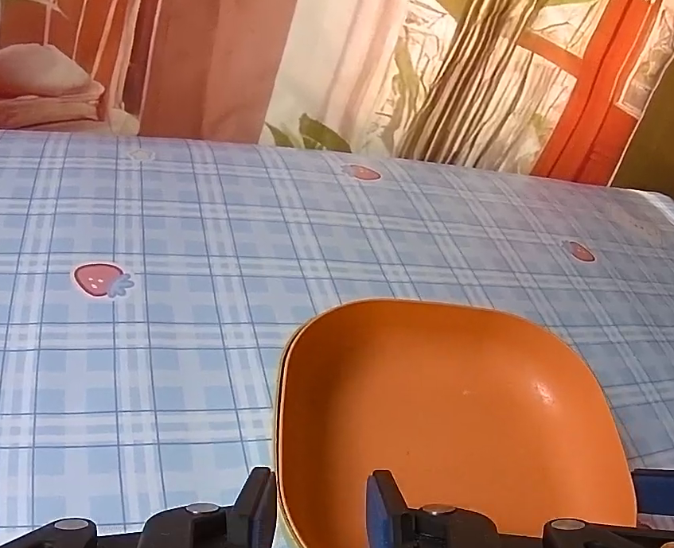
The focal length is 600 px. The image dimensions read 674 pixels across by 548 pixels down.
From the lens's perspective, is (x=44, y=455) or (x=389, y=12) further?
(x=389, y=12)

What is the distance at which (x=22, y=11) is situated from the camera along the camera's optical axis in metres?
0.381

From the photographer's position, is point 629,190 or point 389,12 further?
point 629,190

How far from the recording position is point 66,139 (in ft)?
1.196

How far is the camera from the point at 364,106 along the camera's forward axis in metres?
0.520

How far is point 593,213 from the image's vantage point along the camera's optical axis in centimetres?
50.3

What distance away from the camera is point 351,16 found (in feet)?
1.501

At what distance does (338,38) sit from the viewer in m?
0.469

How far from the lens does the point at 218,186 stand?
0.361m

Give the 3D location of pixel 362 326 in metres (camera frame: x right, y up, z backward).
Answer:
(0.011, -0.022, -0.251)

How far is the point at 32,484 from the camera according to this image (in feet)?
0.610

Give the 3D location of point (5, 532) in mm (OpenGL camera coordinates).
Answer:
(-115, -87, -169)

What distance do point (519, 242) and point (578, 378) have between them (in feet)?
0.629

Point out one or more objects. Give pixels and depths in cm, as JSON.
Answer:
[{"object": "checked tablecloth", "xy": [11, 322], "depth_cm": 23.7}, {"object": "orange plate", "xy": [457, 417], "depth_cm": 24.0}]

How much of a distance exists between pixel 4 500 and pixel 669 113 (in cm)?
70.9

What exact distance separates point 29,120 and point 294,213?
263mm

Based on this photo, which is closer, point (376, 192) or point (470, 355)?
point (470, 355)

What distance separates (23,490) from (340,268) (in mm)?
204
